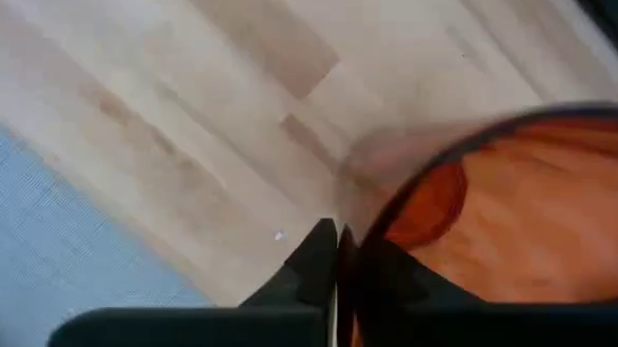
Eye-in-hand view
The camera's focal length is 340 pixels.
**Question:** Which is farther out, the spot at 85,326 or the spot at 262,267?
**Answer:** The spot at 262,267.

**Question:** How far off is the spot at 412,23 from whoever took this picture?
**Answer:** 164mm.

**Question:** Is the spot at 456,241 less than 440mm away from where the picture was taken? Yes or no?
**Answer:** Yes.

**Question:** What is the Euclidean distance between the spot at 112,105 and the spot at 219,103?
**Answer:** 52mm.

**Question:** What's the range from the camera to the spot at 112,105?
**Answer:** 167mm.

